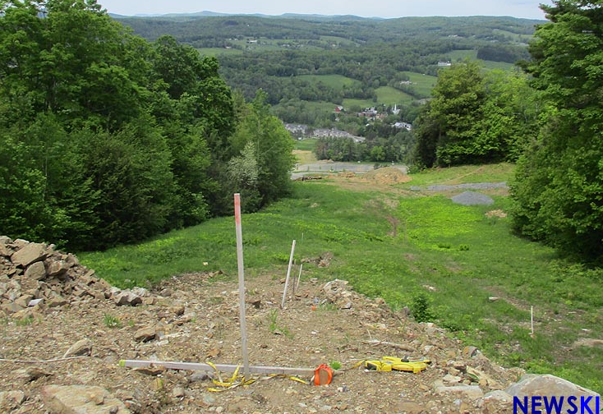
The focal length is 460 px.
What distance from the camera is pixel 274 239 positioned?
74.7 feet

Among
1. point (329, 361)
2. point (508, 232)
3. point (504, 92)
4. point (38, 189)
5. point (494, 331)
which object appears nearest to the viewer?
point (329, 361)

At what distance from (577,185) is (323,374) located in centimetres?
1541

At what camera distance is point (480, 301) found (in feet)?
48.6

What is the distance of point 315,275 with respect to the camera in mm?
16872

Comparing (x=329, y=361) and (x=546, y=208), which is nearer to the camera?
(x=329, y=361)

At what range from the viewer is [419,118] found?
210 ft

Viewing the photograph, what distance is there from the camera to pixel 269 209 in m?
37.3

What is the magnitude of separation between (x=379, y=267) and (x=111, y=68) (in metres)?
16.6

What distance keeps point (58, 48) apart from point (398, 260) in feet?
61.5

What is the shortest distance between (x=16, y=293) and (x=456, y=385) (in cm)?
935

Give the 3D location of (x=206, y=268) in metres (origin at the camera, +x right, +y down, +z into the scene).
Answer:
(-3.50, 2.26, 16.97)

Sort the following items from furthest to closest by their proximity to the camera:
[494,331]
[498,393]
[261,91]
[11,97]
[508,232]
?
[261,91] > [508,232] > [11,97] > [494,331] > [498,393]

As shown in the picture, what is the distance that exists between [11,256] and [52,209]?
22.1 ft

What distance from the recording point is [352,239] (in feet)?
83.8

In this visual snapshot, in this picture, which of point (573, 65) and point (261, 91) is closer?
point (573, 65)

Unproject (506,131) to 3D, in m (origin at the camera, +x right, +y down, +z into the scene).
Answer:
(23.19, -8.60, 52.29)

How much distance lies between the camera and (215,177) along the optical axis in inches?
1295

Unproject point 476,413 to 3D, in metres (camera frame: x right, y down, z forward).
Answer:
(2.36, 2.78, 6.27)

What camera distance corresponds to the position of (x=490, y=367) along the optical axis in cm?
913

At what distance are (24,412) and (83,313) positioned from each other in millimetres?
4771

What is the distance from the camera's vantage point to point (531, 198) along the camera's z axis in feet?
74.8

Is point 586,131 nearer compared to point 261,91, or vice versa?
point 586,131
